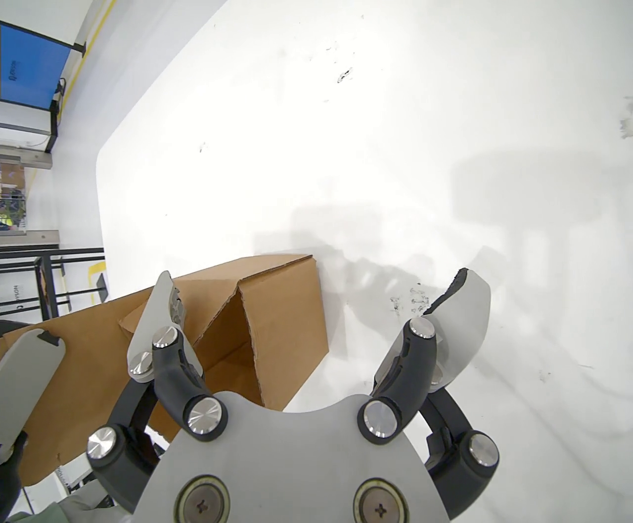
Input: What is the true 3D distance from the spot at (249, 290) to the carton at (281, 317)?
Output: About 0.034 m, straight-line.
Input: What is the true 3D distance from the spot at (423, 83) to the spot at (512, 274)?
Output: About 0.123 m, straight-line.
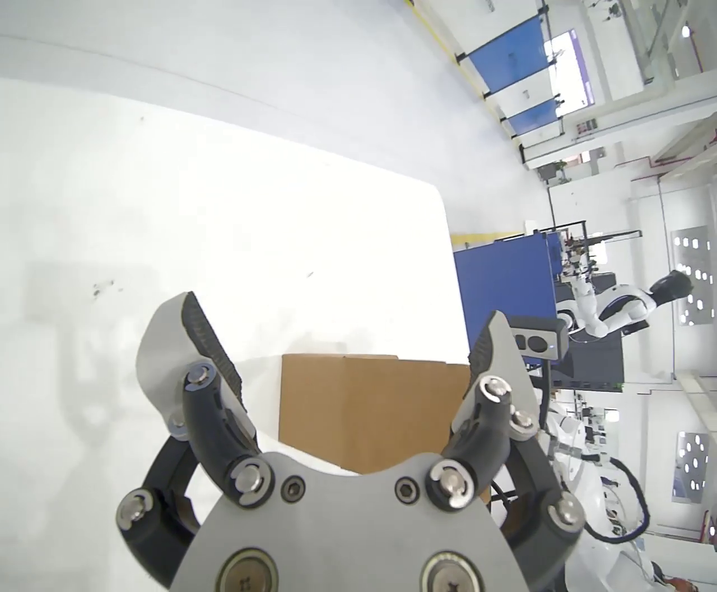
Input: What is the true 3D distance from the spot at (326, 276) to the spot at (260, 199)?
Output: About 0.107 m, straight-line.
Input: What is the true 3D distance from the spot at (458, 360) to the spot at (99, 105)?
Output: About 0.639 m, straight-line.
